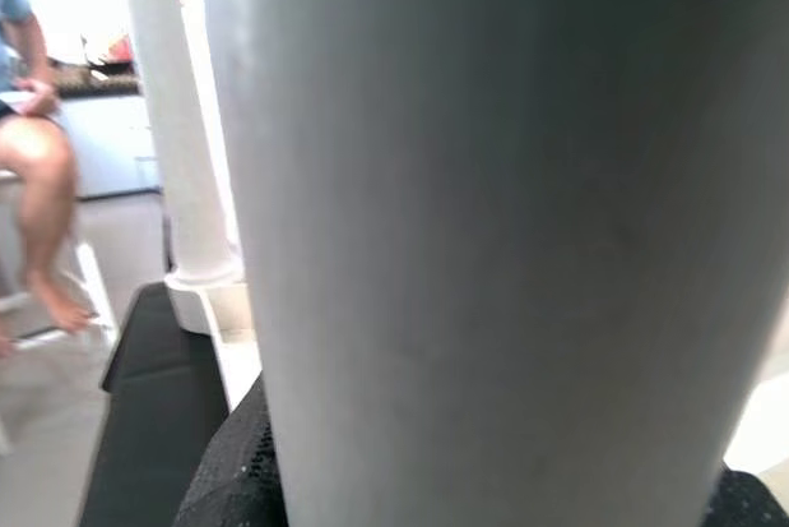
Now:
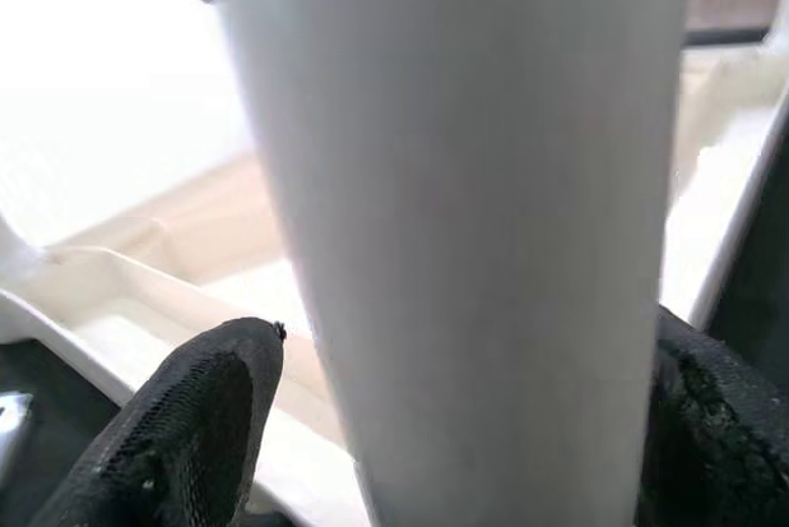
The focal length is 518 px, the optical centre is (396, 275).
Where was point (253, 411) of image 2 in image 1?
on the gripper
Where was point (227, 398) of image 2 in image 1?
on the gripper
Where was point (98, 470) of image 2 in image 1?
on the gripper
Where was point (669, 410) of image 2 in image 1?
on the gripper
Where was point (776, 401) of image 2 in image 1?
on the gripper
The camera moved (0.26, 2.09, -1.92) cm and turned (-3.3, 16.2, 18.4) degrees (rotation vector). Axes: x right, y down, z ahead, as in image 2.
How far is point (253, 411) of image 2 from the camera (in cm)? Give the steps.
In image 1: it moves with the camera, so can't triangulate
Depth ~ 8.0 cm
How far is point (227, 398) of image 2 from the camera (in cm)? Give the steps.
In image 1: it moves with the camera, so can't triangulate
Depth ~ 7.3 cm
